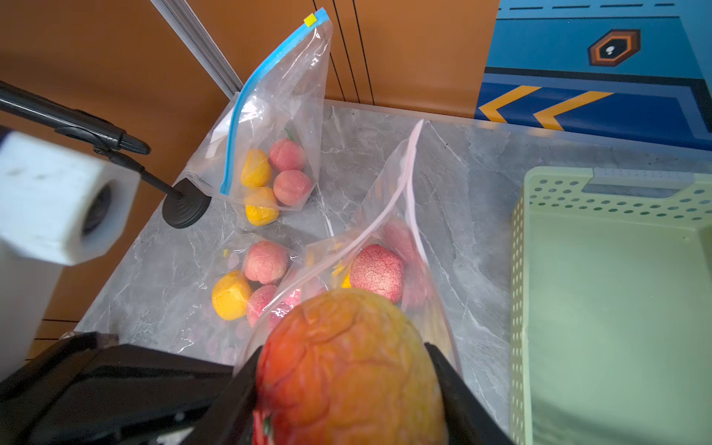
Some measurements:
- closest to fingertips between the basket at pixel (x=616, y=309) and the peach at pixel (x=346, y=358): the peach
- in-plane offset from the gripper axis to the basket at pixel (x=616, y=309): right by 12.1 inches and down by 5.0 inches
